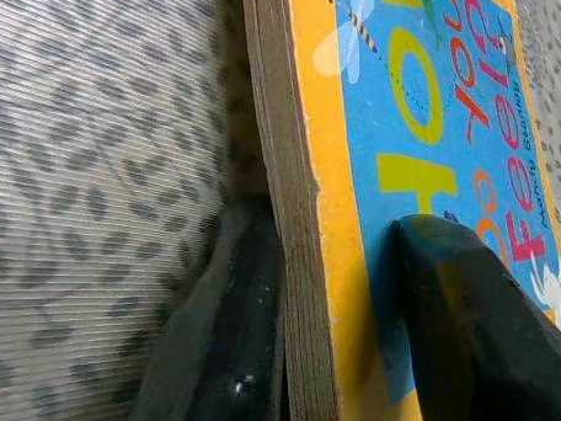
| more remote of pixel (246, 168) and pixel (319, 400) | pixel (246, 168) |
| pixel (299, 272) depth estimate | 8.6 centimetres |
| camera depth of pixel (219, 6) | 11.3 centimetres |
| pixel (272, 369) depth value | 6.6 centimetres |
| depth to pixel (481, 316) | 6.4 centimetres |
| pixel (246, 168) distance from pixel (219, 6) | 3.8 centimetres |
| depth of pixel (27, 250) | 7.4 centimetres |
